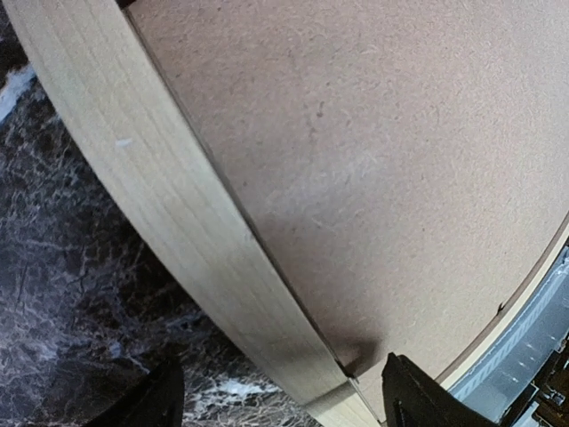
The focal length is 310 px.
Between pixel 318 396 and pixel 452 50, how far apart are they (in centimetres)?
12.1

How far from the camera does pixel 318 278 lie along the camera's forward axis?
0.080 m

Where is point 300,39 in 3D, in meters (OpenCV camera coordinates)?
(0.005, -0.040, 0.061)

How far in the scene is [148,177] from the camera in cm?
5.0

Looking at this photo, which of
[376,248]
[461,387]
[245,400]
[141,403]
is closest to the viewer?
[141,403]

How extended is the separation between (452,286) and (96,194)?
0.129m

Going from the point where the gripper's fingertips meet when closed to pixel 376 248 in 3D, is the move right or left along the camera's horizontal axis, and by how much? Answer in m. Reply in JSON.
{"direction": "right", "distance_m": 0.027}

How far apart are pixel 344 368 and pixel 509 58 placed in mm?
140

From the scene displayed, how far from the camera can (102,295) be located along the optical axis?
0.078m

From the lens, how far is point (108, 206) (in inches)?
2.83

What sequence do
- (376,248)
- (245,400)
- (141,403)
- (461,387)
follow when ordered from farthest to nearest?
(461,387) > (245,400) > (376,248) > (141,403)

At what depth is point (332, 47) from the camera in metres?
0.064

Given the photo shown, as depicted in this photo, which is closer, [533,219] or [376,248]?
[376,248]

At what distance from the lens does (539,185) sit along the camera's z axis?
12.2cm

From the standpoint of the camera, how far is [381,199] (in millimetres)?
81

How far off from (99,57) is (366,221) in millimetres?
74

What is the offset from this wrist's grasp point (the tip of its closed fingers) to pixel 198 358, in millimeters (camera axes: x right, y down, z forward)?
(-30, -4, 4)

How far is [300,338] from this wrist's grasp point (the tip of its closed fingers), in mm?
28

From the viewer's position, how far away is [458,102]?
8.3cm

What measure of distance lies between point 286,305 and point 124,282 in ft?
0.155

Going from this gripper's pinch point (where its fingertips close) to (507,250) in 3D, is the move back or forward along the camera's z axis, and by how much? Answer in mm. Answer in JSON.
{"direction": "forward", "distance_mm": 30}

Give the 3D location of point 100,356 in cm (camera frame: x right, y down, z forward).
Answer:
(-5.9, 4.7, 8.2)

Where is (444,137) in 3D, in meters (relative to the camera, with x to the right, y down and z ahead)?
(0.053, -0.024, 0.084)

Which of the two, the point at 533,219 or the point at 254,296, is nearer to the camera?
the point at 254,296

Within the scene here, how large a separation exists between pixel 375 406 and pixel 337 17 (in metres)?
0.149

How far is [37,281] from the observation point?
0.225 feet

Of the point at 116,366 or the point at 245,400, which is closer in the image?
the point at 116,366
